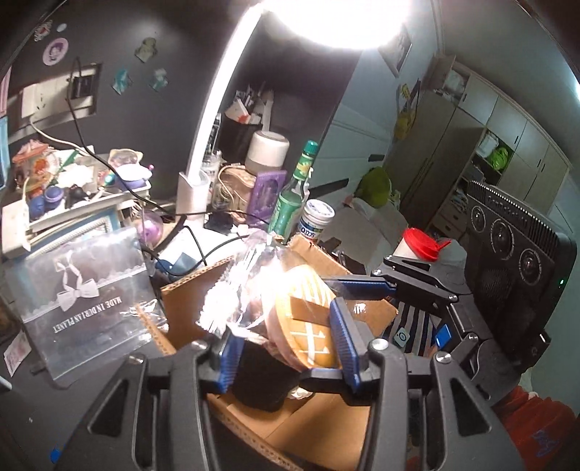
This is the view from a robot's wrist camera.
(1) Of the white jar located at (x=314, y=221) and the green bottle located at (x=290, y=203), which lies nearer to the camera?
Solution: The green bottle
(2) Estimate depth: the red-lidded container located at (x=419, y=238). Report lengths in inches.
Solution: 15.2 in
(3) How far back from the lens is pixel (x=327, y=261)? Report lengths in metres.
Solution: 0.250 m
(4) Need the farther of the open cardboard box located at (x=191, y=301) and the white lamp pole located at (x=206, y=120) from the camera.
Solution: The white lamp pole
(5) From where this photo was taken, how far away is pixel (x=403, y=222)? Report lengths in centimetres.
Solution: 150.2 cm
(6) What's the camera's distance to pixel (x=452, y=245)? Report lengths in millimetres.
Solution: 995 mm
